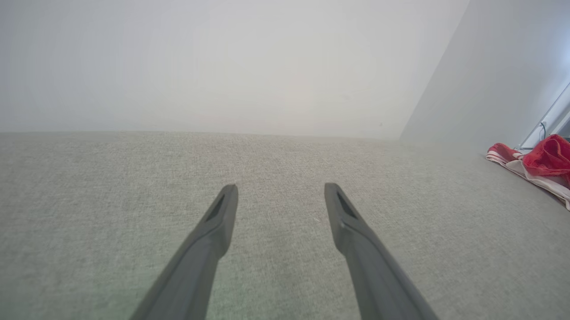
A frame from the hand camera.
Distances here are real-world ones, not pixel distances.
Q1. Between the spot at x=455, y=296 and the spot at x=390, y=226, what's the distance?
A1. 0.057 metres.

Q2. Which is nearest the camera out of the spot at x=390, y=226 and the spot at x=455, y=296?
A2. The spot at x=455, y=296.

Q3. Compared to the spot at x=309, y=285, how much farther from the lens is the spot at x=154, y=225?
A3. 0.020 metres.

